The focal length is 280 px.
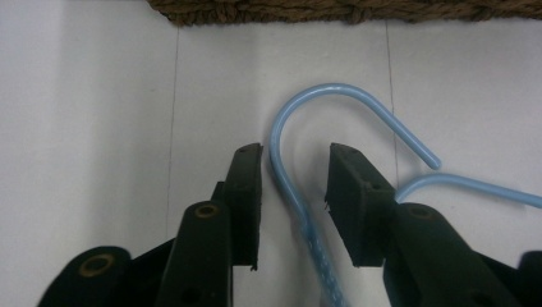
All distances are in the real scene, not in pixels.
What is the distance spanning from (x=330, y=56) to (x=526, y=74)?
0.084 metres

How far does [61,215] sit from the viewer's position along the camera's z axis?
0.354ft

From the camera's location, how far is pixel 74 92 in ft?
0.378

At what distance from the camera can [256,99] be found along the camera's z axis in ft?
0.379

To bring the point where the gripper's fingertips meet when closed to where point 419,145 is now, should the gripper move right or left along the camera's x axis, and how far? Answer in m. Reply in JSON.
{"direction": "right", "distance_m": 0.052}

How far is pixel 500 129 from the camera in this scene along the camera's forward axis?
0.376ft

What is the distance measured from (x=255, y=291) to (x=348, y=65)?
98 millimetres

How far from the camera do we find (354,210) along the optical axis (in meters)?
0.072

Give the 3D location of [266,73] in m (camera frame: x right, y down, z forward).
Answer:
(-0.002, -0.033, 0.117)

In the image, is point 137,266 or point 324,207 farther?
point 324,207

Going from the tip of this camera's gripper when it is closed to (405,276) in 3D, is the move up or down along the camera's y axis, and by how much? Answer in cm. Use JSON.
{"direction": "down", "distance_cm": 1.8}

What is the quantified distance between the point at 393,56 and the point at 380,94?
0.059 ft

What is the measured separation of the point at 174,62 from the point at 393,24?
0.096 meters

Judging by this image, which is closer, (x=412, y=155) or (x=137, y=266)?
(x=137, y=266)

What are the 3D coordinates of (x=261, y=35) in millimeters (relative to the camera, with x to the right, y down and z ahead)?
(-4, -51, 120)

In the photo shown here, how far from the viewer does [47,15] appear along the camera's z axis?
120 mm

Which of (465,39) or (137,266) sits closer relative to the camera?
(137,266)

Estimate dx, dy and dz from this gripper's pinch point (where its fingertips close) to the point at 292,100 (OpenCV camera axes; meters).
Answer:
(0.000, -0.028, 0.002)

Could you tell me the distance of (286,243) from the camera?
0.107m

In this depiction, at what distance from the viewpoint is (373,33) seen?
120 millimetres

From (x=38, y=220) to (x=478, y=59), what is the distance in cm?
19.2

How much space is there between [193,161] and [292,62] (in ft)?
0.192

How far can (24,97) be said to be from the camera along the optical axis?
0.115 m

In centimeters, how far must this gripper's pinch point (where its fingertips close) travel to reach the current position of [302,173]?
0.4

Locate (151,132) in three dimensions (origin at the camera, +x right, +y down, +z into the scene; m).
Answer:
(-0.048, -0.008, 0.113)
